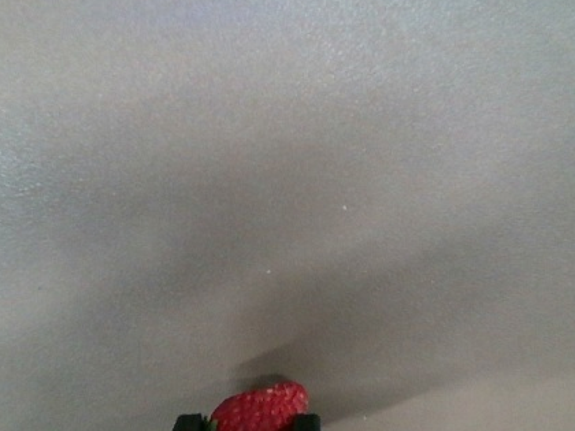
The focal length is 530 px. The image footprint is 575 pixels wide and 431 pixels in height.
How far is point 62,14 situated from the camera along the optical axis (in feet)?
0.473

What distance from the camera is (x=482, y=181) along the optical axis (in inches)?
6.13

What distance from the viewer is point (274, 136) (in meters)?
0.152

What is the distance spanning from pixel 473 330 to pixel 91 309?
0.122 m

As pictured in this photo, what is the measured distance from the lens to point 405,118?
15.1cm

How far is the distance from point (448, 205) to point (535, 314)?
0.047 meters

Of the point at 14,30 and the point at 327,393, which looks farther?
the point at 327,393

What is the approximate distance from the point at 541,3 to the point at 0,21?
0.475ft

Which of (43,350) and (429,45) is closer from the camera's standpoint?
(429,45)

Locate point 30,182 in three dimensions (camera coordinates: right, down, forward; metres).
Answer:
(-0.076, -0.010, 0.156)

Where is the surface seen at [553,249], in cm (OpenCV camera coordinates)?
(8.1, 1.1, 16.1)

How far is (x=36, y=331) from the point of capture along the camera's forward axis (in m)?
0.168

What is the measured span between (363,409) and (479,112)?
0.101 metres

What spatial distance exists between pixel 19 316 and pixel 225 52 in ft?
0.345

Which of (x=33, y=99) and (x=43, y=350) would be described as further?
(x=43, y=350)

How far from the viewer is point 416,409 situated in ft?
0.574

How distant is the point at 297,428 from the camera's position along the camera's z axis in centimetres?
14.5

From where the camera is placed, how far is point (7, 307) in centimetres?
16.6

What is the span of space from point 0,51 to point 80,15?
2.5cm

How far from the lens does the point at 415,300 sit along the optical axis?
0.165 m

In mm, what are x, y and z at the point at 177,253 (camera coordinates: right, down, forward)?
(-34, 12, 161)
